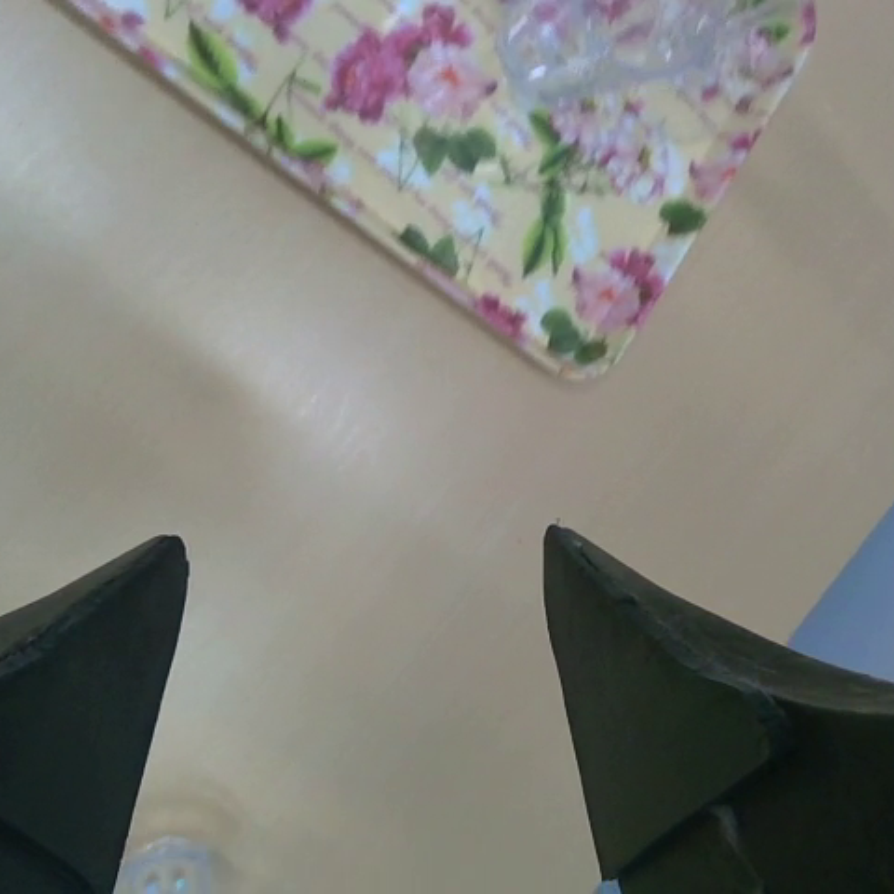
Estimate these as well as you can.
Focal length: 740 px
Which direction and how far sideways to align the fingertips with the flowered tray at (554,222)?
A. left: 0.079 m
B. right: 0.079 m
B
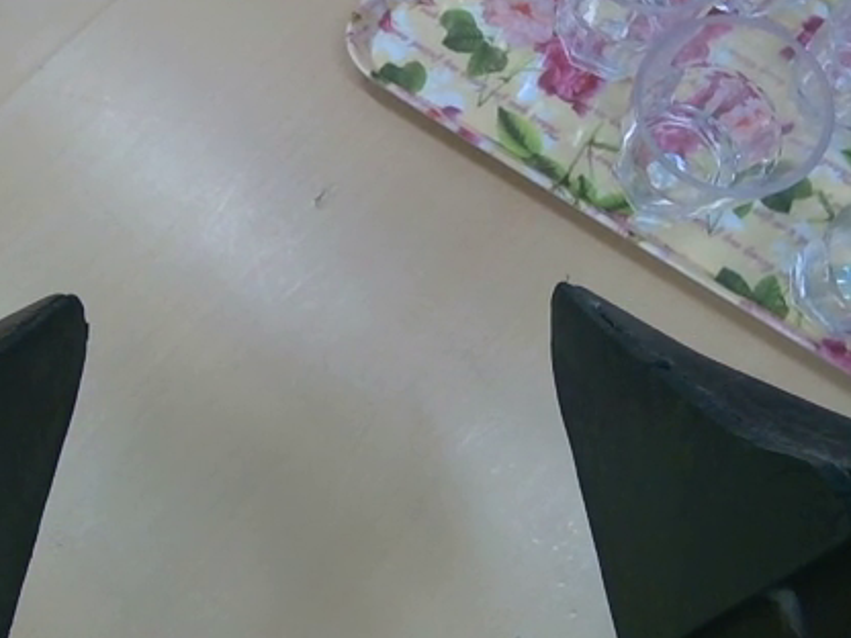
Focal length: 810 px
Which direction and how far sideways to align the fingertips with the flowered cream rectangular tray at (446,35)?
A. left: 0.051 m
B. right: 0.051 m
B
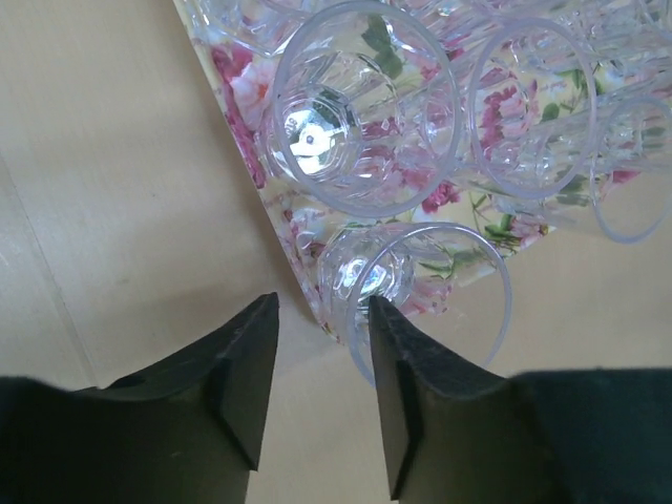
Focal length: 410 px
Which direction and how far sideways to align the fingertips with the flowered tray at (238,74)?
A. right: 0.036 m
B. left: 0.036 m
B
